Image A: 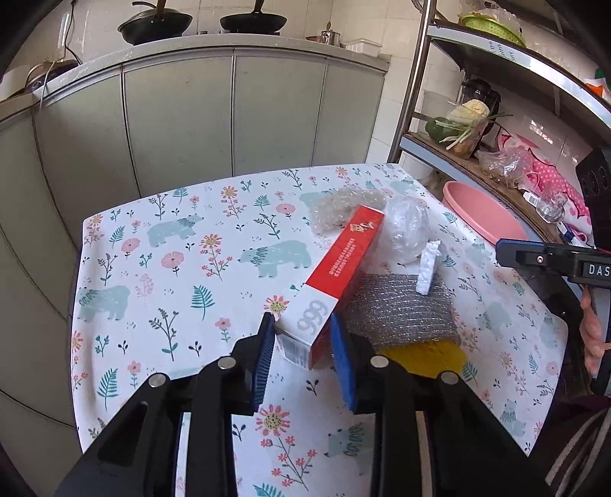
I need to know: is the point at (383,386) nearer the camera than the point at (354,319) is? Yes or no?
yes
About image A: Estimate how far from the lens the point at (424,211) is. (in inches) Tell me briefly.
Roughly 8.5 in from the viewpoint.
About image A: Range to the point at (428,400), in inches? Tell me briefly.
It's about 2.5 in away.
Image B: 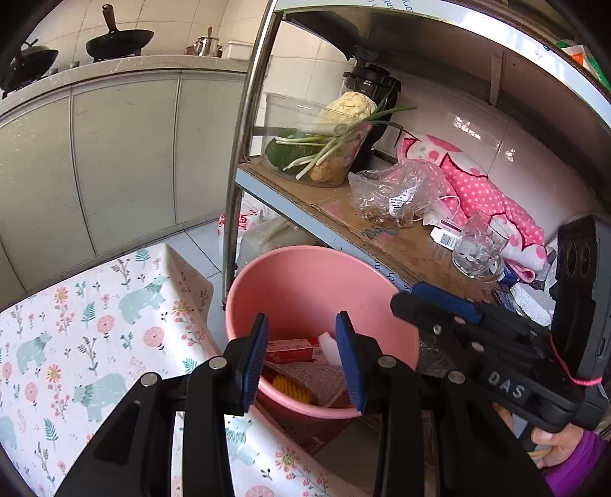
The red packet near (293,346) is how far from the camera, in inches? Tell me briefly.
Somewhere near 15.0 in.
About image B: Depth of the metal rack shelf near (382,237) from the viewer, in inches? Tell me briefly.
Its depth is about 13.5 in.
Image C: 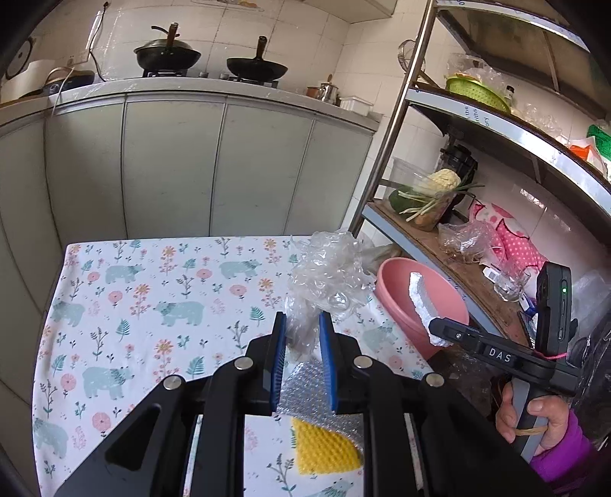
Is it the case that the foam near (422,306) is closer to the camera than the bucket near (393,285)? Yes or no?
yes
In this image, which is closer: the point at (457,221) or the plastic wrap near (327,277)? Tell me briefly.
Looks like the plastic wrap near (327,277).
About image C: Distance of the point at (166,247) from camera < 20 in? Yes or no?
yes
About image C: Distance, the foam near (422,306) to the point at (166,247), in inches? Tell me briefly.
I'd say 14.5 in.
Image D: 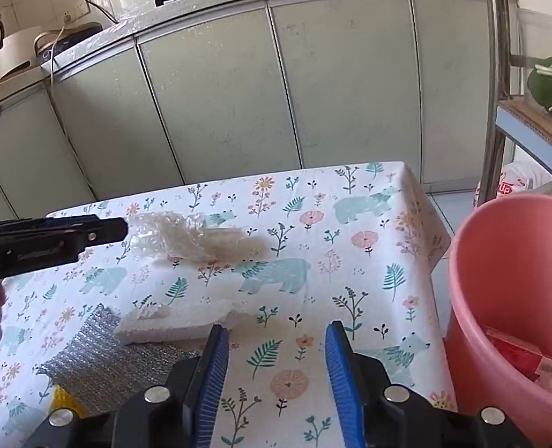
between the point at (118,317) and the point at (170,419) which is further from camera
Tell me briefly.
The point at (118,317) is further away.
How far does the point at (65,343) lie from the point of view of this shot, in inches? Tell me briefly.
Roughly 9.4 in from the viewpoint.
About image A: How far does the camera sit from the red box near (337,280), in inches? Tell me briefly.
Estimated at 5.6 in.
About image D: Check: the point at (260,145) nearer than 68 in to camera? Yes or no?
yes
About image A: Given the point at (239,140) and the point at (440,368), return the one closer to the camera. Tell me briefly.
It looks like the point at (440,368) is nearer.
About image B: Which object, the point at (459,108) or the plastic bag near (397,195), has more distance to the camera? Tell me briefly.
Probably the point at (459,108).
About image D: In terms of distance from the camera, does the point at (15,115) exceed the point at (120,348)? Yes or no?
yes
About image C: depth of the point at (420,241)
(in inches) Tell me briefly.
The depth is 22.0 in.
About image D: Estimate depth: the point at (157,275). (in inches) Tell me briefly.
Maybe 11.4 in.
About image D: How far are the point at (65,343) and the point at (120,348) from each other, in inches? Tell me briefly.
My estimate is 3.1 in.
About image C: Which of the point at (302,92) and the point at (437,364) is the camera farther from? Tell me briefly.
My answer is the point at (302,92).
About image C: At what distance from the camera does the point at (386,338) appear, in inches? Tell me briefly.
That's 12.4 in.
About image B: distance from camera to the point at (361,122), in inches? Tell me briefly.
Approximately 14.2 in.
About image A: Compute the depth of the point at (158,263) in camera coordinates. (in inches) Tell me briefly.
It's 7.4 in away.
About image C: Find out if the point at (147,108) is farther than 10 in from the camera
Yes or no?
yes
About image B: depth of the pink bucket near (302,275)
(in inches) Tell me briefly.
13.4 in from the camera.
